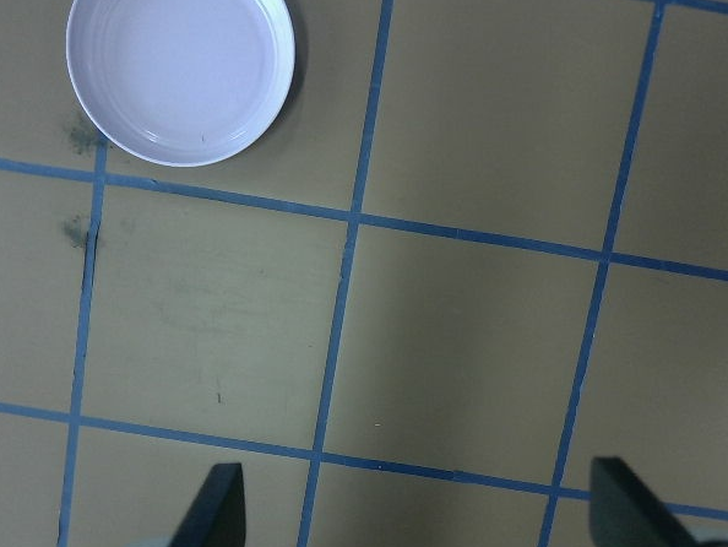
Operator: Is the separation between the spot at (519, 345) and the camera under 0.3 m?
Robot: No
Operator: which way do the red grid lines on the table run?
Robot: The grid lines are blue, not red, and they run both across and up the table at a slight tilt.
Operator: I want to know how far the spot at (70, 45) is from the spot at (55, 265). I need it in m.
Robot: The distance is about 0.201 m.
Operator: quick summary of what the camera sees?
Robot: A pale round dish sits near the top left of a tan surface marked with a grid of blue lines, with dark gripper fingers showing at the bottom edge.
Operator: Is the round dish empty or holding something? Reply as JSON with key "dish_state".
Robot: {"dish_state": "empty"}
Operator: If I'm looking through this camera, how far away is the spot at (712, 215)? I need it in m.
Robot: Around 0.528 m.
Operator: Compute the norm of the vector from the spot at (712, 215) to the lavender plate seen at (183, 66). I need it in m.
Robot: Just about 0.510 m.
